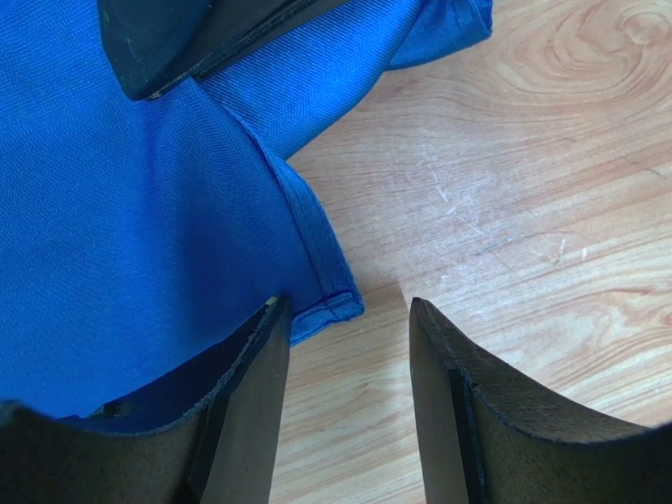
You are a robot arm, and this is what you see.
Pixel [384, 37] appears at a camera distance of 13.5cm.
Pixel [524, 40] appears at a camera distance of 15.3cm.
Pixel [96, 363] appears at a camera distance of 14.9cm.
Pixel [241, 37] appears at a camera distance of 8.7cm.
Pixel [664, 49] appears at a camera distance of 15.8cm.
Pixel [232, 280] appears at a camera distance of 14.8cm.
